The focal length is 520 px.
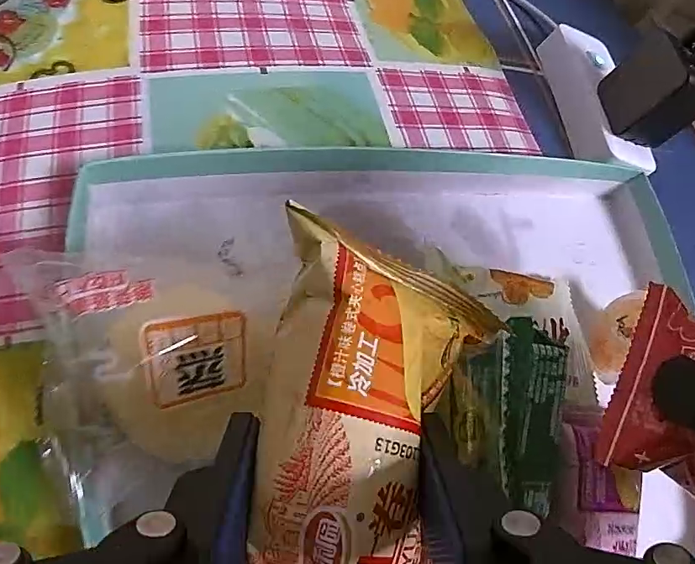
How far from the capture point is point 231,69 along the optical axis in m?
0.24

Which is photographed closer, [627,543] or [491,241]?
[627,543]

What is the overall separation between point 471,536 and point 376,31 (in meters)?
0.28

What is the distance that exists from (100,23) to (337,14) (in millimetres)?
135

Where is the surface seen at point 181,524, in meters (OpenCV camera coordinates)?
(-0.026, 0.039, 0.073)

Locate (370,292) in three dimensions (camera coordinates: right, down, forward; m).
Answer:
(0.005, 0.002, 0.107)

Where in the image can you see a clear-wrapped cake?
[175,367]

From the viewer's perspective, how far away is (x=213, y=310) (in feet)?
0.45

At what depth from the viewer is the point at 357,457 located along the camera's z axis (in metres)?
0.10

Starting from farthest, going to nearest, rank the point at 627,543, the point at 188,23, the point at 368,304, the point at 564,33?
the point at 564,33 > the point at 188,23 > the point at 627,543 > the point at 368,304

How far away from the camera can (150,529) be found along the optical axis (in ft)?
0.23

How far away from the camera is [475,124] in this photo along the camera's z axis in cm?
27.4

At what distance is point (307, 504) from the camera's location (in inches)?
3.63

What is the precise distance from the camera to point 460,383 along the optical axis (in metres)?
0.15

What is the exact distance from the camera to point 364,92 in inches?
10.13

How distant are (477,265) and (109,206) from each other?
6.41 inches

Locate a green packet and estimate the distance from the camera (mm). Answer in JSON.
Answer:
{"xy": [519, 400], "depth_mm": 161}

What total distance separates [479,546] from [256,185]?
0.17m

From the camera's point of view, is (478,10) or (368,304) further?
(478,10)
